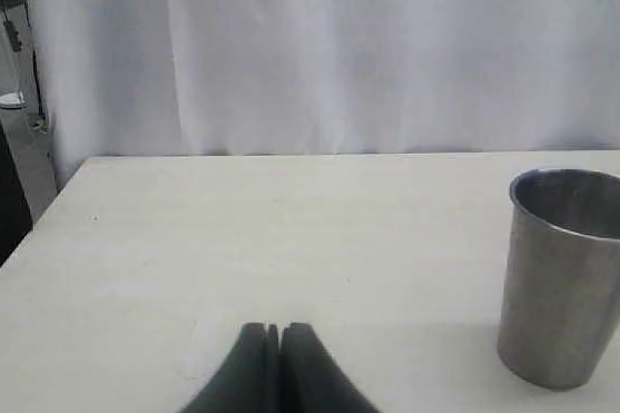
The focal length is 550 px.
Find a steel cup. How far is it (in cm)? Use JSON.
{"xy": [566, 279], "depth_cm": 30.4}
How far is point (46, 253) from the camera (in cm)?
48.6
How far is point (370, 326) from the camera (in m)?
0.400
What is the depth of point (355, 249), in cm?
48.5
